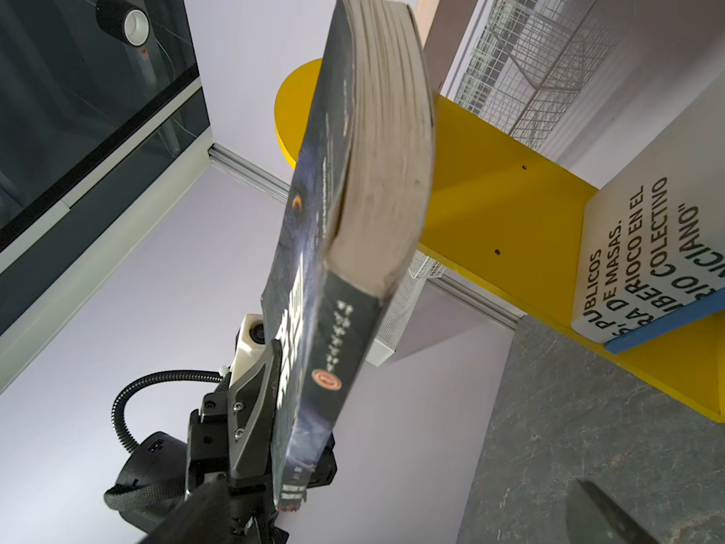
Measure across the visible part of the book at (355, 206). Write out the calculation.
Real size ≈ 19.9 cm
Opposite edges: (280, 509), (406, 5)
Size in the image = √((406 − 280)² + (509 − 5)²) = 520 px
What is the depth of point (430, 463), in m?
0.841
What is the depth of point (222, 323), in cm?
87.0
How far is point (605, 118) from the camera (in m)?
0.571
